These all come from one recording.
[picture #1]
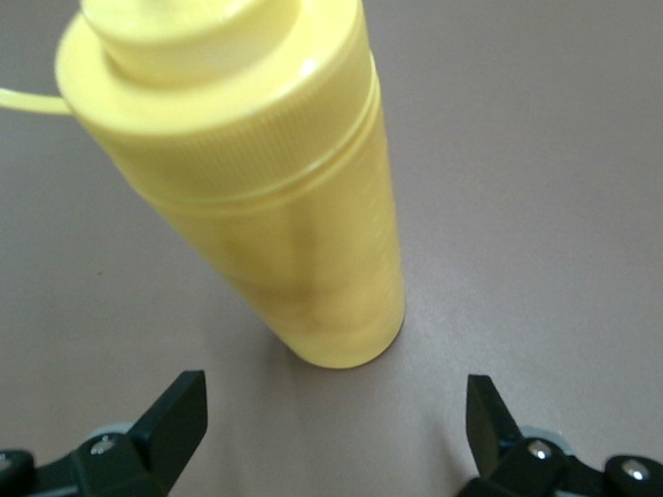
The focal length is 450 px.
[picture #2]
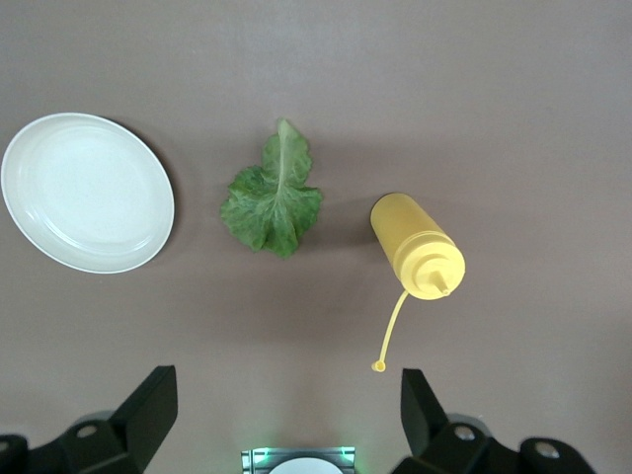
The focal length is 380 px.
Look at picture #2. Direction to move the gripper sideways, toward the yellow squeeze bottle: right.
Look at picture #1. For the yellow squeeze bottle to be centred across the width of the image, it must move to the right.
